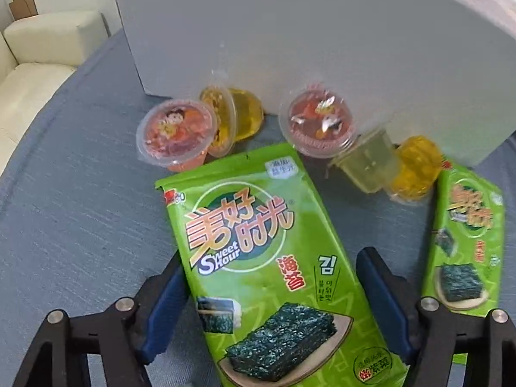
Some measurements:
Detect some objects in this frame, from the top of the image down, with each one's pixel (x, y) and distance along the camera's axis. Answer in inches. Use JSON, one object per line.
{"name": "jelly cup", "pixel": [239, 113], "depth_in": 6.2}
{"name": "jelly cup", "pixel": [319, 123], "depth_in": 5.8}
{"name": "jelly cup", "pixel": [176, 135], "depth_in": 5.4}
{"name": "jelly cup", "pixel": [420, 160], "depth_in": 6.0}
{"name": "jelly cup", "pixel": [371, 163], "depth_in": 5.9}

